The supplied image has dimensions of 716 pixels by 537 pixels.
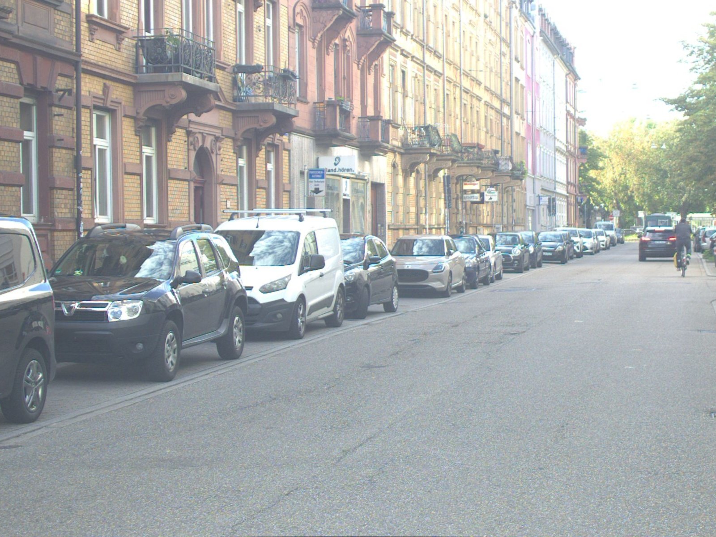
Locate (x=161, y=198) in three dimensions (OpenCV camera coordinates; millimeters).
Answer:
(-3951, -1395, 30829)

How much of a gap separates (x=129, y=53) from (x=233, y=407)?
50.4ft

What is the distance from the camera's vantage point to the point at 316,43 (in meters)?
42.6

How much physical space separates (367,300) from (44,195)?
5879mm

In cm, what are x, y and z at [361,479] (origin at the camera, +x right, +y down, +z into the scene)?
(2, 135, 987)

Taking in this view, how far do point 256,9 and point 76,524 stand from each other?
29.5m

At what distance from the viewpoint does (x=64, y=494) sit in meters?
9.48

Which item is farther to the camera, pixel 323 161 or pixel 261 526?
pixel 323 161

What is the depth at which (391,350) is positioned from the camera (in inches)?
792

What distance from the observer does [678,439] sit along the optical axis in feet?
38.5

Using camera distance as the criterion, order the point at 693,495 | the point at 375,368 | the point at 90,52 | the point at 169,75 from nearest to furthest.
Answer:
1. the point at 693,495
2. the point at 375,368
3. the point at 90,52
4. the point at 169,75

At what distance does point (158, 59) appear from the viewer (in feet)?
98.7

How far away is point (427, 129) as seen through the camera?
58.8 metres

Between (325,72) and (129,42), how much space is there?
601 inches

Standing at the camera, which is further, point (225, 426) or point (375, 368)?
point (375, 368)

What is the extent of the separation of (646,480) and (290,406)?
503 cm

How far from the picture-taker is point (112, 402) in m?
14.9

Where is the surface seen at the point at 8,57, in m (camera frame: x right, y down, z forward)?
(-5.30, -3.17, 23.19)

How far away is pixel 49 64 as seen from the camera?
24722 millimetres

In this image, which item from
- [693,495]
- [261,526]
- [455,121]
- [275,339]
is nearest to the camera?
[261,526]

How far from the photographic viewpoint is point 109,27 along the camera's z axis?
27114 mm

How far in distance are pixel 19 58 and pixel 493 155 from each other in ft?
159

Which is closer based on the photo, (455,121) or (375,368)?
(375,368)
